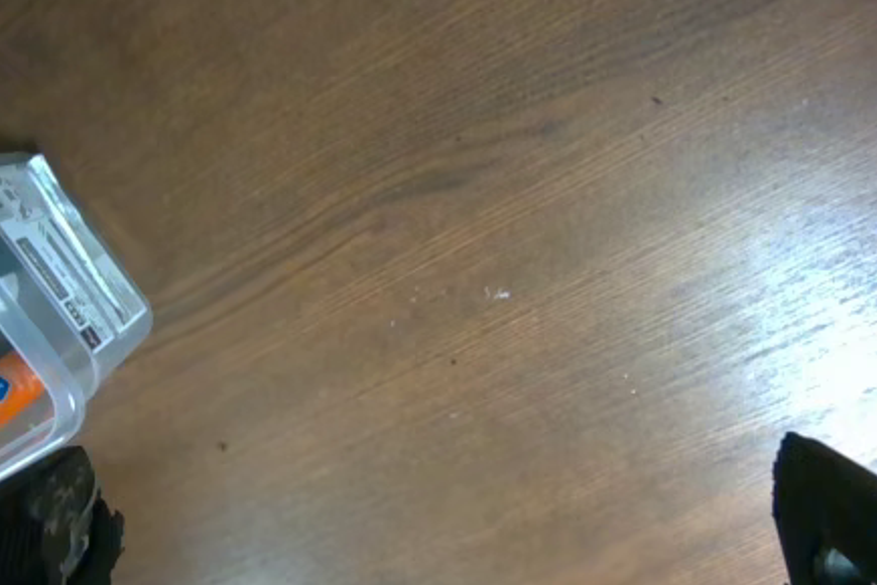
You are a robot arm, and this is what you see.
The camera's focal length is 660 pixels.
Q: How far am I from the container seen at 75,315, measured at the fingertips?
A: 234 mm, roughly.
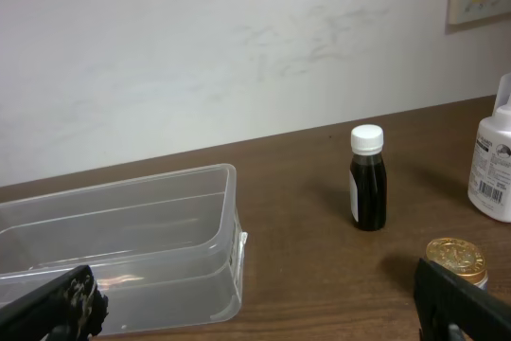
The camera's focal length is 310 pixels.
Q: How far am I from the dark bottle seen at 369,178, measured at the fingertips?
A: 252 mm, roughly.
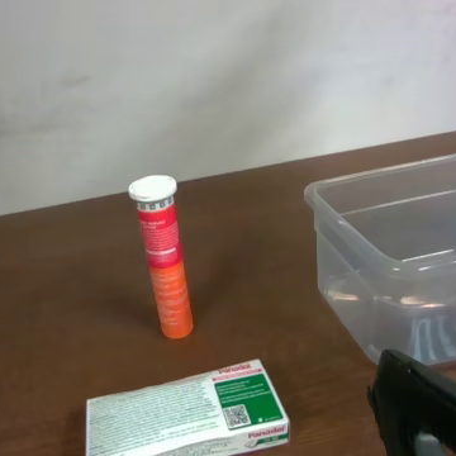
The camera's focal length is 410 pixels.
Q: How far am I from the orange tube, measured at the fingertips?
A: 214 mm, roughly.
